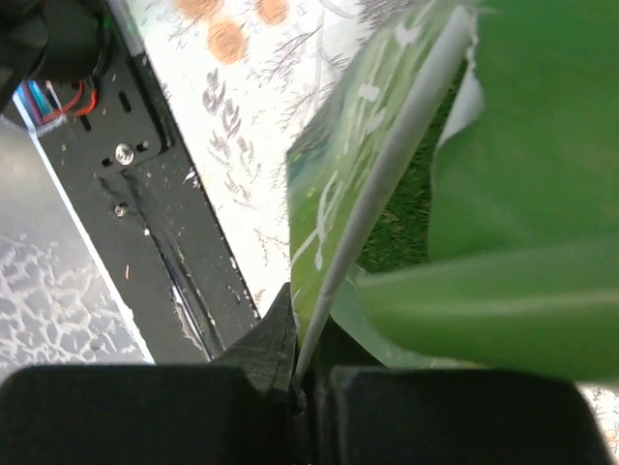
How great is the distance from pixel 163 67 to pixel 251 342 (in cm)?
28.1

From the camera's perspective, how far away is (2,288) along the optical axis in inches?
15.92

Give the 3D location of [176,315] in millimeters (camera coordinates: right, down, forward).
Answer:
(-120, 74, 373)

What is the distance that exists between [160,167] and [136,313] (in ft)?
0.463

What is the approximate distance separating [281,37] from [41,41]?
0.145 m

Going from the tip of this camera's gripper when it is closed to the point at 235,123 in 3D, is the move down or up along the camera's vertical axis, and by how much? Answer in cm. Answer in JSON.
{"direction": "up", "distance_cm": 10.1}

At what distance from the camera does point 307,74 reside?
0.955 ft

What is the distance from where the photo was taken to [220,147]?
0.320 meters

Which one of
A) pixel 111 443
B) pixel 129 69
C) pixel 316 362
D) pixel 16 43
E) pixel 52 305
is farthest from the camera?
pixel 52 305

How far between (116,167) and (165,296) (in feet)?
0.389

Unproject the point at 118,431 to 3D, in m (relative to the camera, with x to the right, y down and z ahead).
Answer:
(-0.014, 0.015, 0.030)

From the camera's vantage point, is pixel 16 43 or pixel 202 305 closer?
pixel 16 43

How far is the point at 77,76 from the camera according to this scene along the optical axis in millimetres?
292

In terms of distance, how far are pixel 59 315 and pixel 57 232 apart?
0.089 metres

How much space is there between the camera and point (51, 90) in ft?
1.076

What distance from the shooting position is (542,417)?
0.031 metres

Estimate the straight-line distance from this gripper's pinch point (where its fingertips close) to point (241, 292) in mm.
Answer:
217

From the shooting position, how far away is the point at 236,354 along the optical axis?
0.268 ft

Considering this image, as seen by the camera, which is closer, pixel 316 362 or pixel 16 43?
pixel 316 362

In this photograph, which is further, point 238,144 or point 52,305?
point 52,305

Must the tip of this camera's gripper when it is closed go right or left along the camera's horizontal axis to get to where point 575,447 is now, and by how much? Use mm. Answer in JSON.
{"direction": "right", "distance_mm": 23}

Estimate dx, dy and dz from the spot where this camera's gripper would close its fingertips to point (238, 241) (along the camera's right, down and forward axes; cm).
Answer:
(-5.5, -1.2, 19.3)

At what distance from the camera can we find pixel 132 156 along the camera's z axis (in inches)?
12.83

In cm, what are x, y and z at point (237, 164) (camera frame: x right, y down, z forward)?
(-5.5, -5.2, 32.1)

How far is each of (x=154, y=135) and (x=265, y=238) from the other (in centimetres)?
11.6

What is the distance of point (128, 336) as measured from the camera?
39.2 centimetres

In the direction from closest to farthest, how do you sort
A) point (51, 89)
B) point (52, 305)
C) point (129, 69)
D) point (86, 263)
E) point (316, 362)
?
point (316, 362) < point (129, 69) < point (51, 89) < point (86, 263) < point (52, 305)
